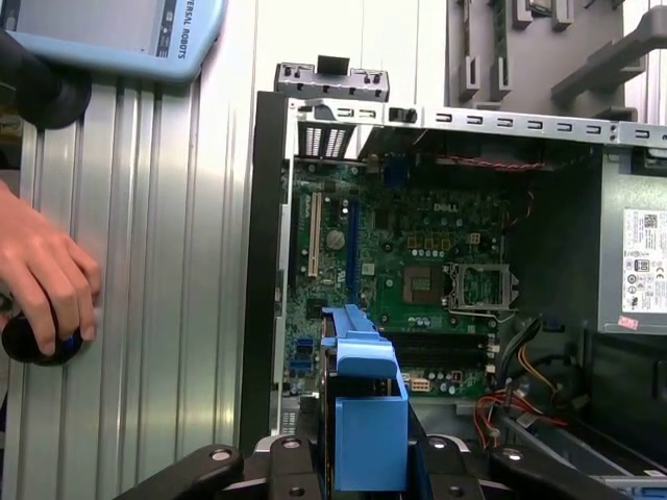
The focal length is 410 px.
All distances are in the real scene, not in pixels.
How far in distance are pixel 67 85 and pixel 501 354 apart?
0.543m

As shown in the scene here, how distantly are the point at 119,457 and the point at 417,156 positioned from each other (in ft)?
1.411

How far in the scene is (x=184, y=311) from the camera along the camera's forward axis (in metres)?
0.441

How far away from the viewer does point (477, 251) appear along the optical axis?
1.460 feet

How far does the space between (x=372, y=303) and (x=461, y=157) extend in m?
0.190

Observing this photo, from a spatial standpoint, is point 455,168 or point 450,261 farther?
point 450,261

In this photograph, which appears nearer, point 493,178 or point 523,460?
point 523,460

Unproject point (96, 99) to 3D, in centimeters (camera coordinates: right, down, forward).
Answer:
(-25.5, -16.8, 43.8)

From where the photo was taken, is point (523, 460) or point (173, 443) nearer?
point (523, 460)

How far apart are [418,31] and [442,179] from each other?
0.704ft

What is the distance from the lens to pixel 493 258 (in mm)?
444

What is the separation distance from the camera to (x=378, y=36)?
1.517 feet

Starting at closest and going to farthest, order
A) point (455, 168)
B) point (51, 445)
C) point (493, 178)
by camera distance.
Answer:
1. point (455, 168)
2. point (493, 178)
3. point (51, 445)

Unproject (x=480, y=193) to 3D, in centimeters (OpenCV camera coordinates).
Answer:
(16.1, -6.8, 44.8)

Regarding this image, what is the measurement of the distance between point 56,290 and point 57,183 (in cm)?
13.3

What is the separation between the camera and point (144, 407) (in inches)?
17.23

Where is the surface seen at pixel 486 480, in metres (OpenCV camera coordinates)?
(0.039, 0.057, 0.104)

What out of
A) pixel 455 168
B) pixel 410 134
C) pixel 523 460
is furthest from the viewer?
pixel 455 168

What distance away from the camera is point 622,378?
404 mm

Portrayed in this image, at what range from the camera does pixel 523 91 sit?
1.520ft

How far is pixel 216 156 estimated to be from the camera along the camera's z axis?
44.6cm

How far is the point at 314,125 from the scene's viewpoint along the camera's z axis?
332mm

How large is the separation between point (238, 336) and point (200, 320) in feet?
0.144
